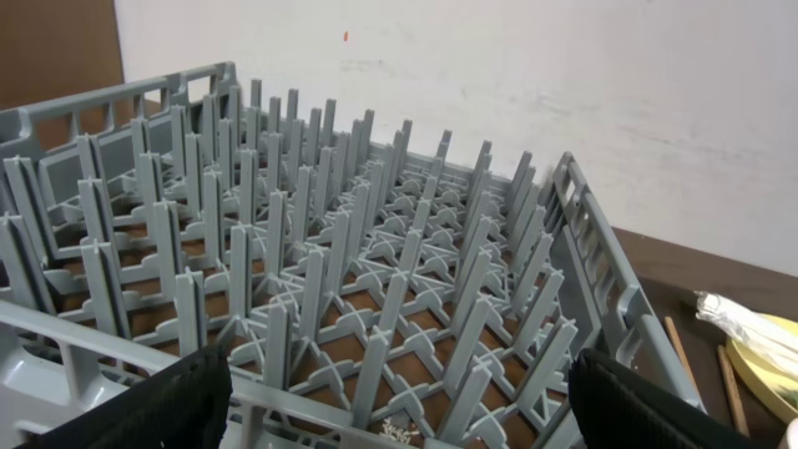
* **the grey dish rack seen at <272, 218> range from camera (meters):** 0.312
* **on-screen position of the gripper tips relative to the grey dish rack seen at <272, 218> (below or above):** below
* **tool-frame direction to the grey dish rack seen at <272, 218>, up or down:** down
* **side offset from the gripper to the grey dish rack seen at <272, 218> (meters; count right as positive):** -0.100
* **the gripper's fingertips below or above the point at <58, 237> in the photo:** below
